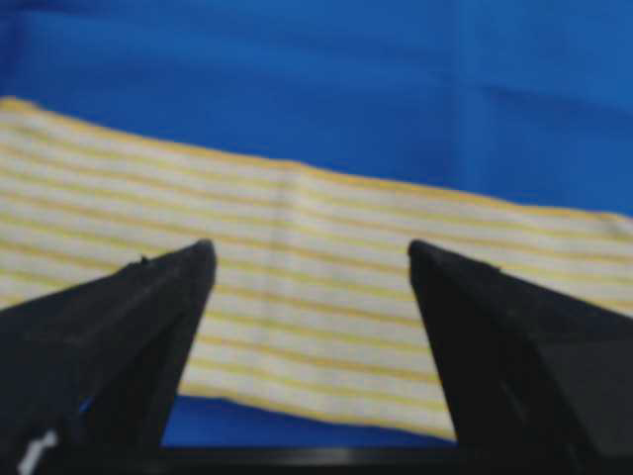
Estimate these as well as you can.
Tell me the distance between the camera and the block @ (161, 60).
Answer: not in the image
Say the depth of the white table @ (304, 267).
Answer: no white table in view
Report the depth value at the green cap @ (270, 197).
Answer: not in view
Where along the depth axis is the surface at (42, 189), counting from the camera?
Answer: 31.2 centimeters
